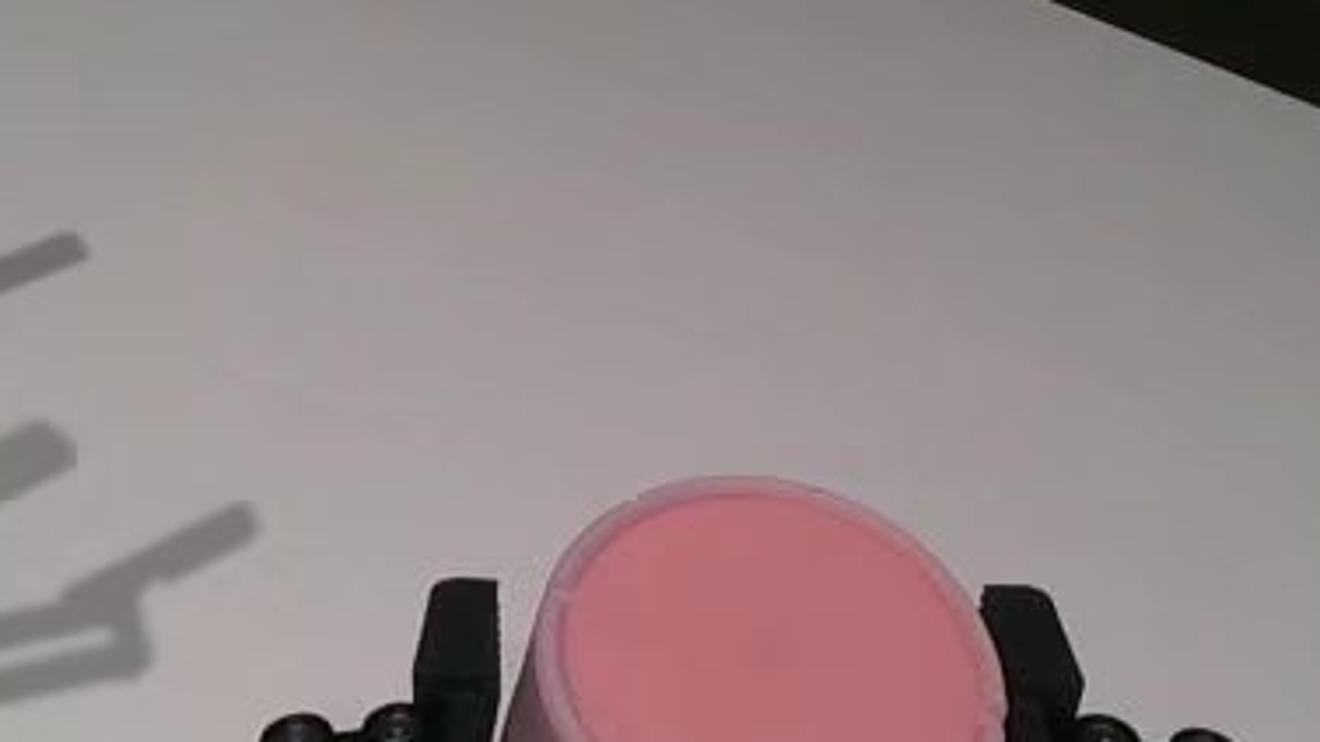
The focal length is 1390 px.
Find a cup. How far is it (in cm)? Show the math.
Pixel: (765, 670)
Edge pixels: (514, 711), (999, 680)
Apparent span = sqrt((999 - 514)^2 + (711 - 680)^2) = 486 px
Real span ≈ 5.5 cm
Distance from the camera = focal length * real span / apparent span = 1390 * 5.5 / 486 = 15.7 cm
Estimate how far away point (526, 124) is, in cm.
31.9
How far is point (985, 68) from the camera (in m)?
0.340
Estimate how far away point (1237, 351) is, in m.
0.294
